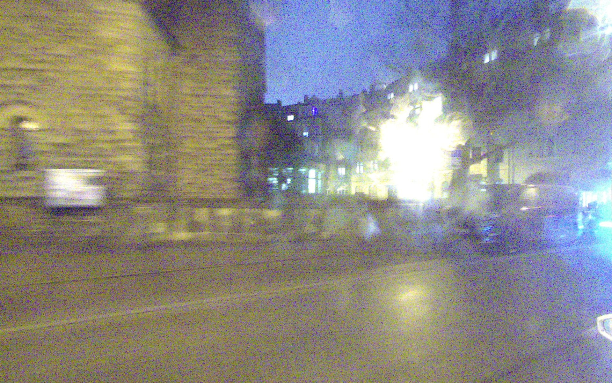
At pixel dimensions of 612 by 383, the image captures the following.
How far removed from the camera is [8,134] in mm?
8810

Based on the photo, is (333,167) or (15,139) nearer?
(15,139)

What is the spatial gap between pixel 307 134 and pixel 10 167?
53.6 meters

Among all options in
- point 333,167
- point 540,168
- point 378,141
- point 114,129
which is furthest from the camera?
point 333,167

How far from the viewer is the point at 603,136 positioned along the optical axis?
2603 cm

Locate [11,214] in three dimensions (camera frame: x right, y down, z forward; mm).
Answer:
(-8087, 537, 8561)

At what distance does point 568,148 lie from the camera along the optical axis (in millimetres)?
28651

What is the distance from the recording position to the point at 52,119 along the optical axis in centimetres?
874

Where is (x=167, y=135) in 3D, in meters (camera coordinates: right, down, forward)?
(-5.21, -2.07, 11.60)

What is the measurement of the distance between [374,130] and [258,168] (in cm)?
3899

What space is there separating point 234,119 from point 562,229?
11.8 meters

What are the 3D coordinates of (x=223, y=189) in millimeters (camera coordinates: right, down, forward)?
(-3287, -154, 12224)

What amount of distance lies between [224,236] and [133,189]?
2.95m

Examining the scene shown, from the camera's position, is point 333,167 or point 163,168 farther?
point 333,167

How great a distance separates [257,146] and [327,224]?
764cm

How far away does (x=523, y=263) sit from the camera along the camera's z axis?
6838mm

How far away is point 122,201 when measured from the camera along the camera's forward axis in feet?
29.0

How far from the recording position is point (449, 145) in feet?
40.3

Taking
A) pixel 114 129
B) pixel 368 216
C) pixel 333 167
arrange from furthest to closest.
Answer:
pixel 333 167, pixel 368 216, pixel 114 129

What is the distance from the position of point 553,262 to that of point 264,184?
1211 centimetres

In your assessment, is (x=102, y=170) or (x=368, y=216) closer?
(x=102, y=170)

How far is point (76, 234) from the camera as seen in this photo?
8732 mm

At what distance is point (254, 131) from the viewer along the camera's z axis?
17300mm
